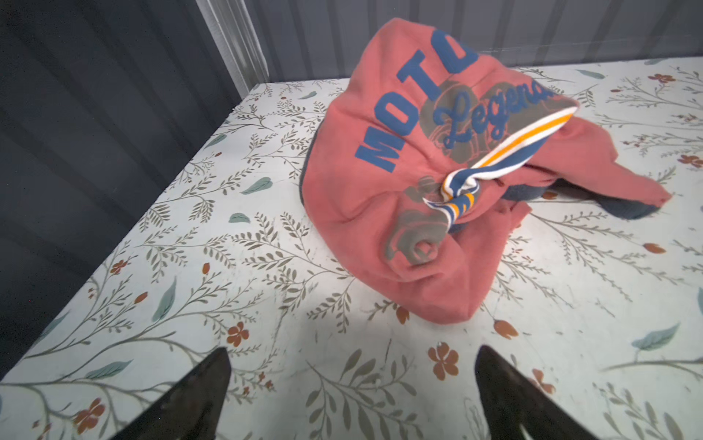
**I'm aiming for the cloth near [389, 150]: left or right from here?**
right

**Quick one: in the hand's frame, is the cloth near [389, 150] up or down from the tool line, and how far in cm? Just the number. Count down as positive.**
-5.4

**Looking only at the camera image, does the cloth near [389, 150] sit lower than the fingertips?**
no

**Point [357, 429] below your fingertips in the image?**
yes

